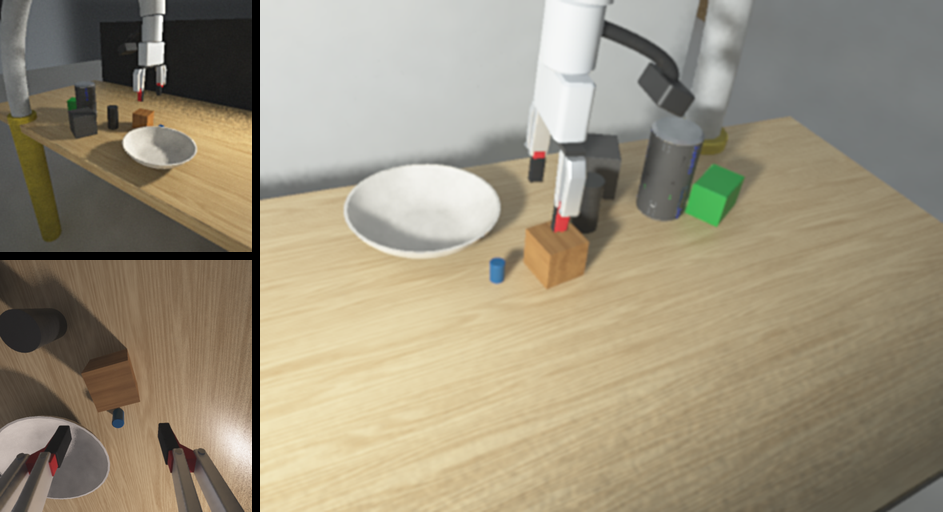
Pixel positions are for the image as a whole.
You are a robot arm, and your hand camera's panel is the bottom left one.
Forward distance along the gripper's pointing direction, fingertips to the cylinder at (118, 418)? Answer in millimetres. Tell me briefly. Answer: The cylinder at (118, 418) is 75 millimeters ahead.
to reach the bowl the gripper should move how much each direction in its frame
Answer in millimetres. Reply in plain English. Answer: About 72 millimeters to the left, 142 millimeters down and 101 millimeters forward.
